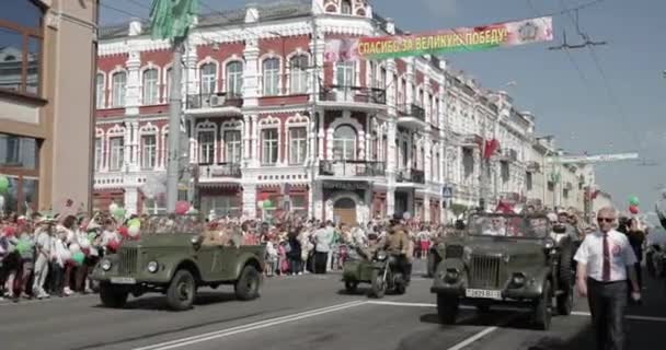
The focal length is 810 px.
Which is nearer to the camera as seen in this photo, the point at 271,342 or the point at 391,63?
the point at 271,342

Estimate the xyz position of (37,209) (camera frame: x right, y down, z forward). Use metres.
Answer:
(-8.55, 1.00, 23.36)

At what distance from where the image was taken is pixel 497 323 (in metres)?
14.0

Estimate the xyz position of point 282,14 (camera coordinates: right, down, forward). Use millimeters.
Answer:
(-2920, -9199, 46250)

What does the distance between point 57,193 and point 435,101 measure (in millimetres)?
37506

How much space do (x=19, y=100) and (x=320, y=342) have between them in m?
15.1

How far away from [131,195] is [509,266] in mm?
39337

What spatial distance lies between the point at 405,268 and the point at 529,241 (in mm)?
4810

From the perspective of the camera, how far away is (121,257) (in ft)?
50.1

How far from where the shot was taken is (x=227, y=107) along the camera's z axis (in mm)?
45781

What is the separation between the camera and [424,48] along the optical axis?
24.5 metres

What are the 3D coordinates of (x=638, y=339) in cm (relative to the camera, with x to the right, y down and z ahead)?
(469, 253, 1241)

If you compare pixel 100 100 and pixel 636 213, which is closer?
pixel 636 213

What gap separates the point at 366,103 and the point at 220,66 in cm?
937

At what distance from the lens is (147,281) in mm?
14852

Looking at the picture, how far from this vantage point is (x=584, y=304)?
18.0 meters

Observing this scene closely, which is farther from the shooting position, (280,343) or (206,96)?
(206,96)

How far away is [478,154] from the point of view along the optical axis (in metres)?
68.1

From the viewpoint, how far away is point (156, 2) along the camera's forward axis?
75.0 feet

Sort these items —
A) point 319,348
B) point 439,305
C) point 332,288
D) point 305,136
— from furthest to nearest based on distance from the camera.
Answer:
1. point 305,136
2. point 332,288
3. point 439,305
4. point 319,348

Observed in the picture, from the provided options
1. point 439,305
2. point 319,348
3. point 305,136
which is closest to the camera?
point 319,348

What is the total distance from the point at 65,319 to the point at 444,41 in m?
14.5

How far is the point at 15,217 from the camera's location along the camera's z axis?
1936cm
